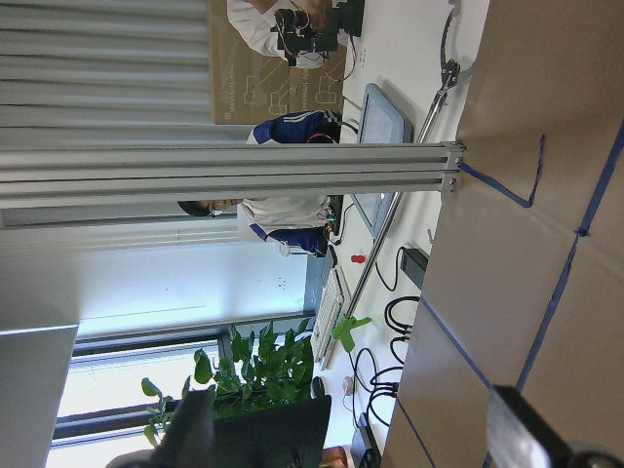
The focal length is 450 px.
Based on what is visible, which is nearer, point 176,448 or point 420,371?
point 176,448

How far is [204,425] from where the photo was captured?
135 millimetres

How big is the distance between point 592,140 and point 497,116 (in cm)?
13.9

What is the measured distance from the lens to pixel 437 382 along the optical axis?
2.372 feet

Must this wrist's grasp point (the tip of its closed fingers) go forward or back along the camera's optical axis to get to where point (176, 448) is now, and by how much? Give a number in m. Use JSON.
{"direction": "back", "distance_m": 0.048}

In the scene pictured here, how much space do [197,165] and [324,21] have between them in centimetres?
81.3

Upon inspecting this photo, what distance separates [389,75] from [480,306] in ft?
1.888

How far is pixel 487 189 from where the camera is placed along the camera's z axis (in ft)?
1.884

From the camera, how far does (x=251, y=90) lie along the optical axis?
9.343ft

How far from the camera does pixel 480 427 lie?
2.042 ft

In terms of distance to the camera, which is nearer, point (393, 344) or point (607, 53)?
point (607, 53)

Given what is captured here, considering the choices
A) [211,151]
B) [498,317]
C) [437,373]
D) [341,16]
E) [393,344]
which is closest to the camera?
[211,151]

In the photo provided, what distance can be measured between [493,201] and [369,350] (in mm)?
712

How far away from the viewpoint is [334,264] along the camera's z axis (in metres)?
1.395

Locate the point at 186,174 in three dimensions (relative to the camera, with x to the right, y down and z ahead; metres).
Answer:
(-0.144, -0.068, 0.514)

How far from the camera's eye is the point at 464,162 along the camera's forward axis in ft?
1.995

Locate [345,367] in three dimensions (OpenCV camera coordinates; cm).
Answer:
(9.5, 40.0, 136.4)

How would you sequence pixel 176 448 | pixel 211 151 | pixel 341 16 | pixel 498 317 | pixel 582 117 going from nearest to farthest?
pixel 176 448, pixel 582 117, pixel 211 151, pixel 498 317, pixel 341 16

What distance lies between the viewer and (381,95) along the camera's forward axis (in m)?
0.944

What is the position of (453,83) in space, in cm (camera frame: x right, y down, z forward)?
(22.4, -24.2, 72.7)

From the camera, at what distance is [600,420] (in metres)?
0.434

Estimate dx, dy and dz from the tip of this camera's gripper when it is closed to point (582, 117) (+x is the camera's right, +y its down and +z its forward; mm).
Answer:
(245, -169, 272)

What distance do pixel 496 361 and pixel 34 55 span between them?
335.4cm

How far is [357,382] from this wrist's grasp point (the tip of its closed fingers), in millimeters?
1180

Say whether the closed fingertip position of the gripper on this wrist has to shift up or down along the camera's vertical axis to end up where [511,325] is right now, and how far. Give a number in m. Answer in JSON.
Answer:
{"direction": "down", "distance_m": 0.053}

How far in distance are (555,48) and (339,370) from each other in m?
1.164

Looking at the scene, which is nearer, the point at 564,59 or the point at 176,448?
the point at 176,448
